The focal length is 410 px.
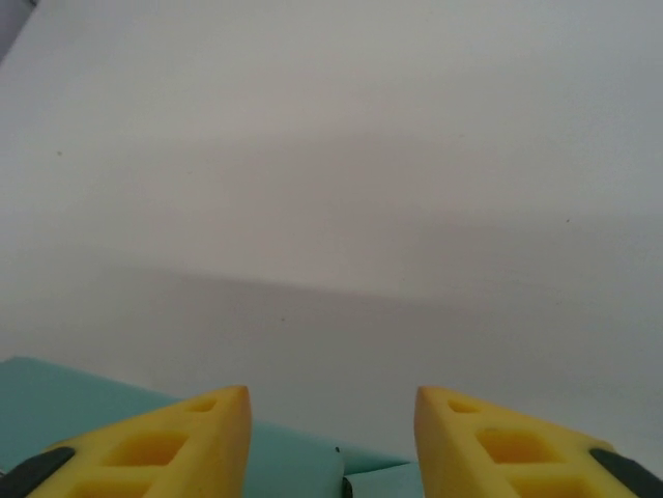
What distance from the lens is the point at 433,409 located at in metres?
0.081

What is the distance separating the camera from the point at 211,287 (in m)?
0.265

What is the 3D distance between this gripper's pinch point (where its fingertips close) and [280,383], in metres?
0.137

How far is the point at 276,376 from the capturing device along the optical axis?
22.4cm

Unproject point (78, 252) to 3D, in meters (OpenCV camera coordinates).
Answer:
(-0.210, 0.003, 0.330)

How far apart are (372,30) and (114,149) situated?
9.80 inches

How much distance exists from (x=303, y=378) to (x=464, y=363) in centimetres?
8.5

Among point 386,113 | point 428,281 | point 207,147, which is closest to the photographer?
point 428,281

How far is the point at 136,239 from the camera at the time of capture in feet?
1.017

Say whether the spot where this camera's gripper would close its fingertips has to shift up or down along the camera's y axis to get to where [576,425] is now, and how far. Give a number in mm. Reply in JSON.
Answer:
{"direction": "down", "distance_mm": 38}

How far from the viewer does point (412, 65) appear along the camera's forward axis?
27.3 cm

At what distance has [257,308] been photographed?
0.808ft

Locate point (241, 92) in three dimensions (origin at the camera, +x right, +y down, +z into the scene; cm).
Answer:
(-7.5, -12.7, 32.9)

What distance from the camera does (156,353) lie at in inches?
10.29

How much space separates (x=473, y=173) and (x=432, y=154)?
1.13 inches

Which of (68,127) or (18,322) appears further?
(68,127)

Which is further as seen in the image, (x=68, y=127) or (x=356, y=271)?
(x=68, y=127)

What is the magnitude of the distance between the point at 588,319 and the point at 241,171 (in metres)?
0.232

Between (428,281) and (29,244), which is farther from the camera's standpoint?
(29,244)

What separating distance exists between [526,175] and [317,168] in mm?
128

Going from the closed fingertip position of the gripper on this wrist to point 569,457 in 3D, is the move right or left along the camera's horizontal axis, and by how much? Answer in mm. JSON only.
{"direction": "right", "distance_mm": 36}

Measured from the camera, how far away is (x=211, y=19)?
1.276 feet

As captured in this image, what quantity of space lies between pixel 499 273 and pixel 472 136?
85 millimetres

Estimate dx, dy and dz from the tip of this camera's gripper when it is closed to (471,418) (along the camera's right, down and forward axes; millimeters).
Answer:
(25, -4, -20)

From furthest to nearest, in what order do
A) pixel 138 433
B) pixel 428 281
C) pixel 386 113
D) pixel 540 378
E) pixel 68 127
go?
pixel 68 127
pixel 386 113
pixel 428 281
pixel 540 378
pixel 138 433

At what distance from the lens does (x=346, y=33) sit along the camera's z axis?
1.016 ft

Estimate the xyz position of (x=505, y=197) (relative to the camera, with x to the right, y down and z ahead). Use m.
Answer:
(0.092, -0.027, 0.216)
